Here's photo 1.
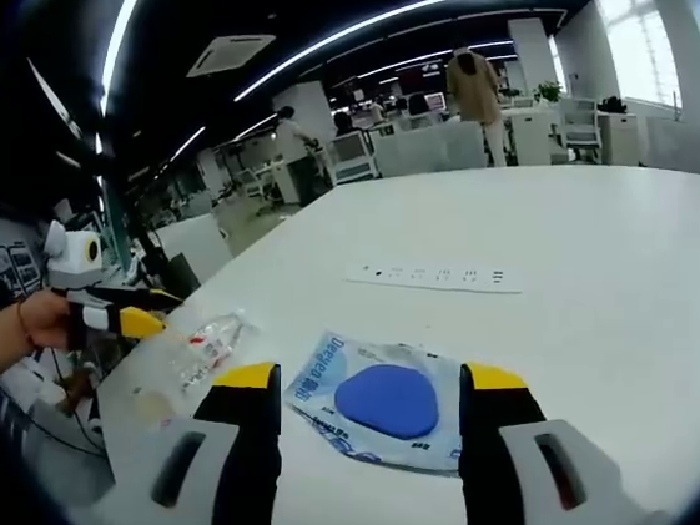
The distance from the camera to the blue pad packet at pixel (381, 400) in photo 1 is 0.23 m.
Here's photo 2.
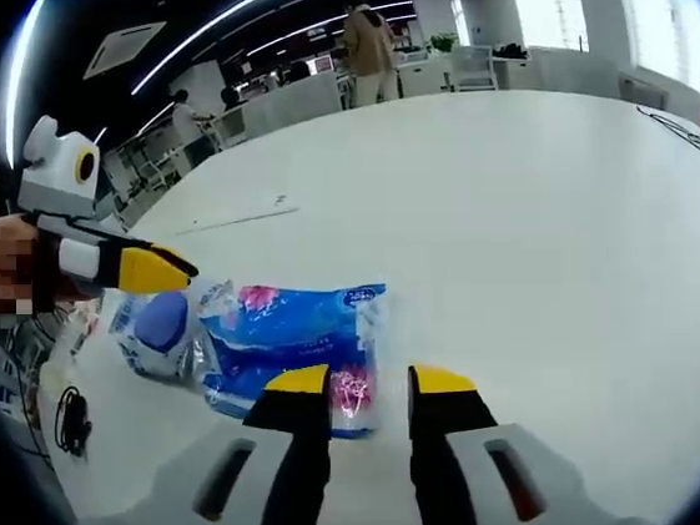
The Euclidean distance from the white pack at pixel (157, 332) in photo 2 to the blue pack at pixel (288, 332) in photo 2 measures 0.17 m.
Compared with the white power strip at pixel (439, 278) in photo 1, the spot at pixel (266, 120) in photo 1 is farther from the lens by 4.47 m.
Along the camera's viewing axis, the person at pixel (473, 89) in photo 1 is 1.81 m out.
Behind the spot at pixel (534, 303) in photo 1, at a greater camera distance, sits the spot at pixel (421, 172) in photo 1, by 0.73 m.
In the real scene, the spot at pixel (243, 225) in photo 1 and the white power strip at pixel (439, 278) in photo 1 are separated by 4.42 m, point to point.
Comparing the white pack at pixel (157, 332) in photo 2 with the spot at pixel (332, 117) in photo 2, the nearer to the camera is the white pack at pixel (157, 332) in photo 2.
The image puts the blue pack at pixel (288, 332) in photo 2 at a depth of 0.17 m.
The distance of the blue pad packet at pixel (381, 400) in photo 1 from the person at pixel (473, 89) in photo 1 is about 2.56 m.
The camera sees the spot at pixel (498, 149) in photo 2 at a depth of 0.30 m.
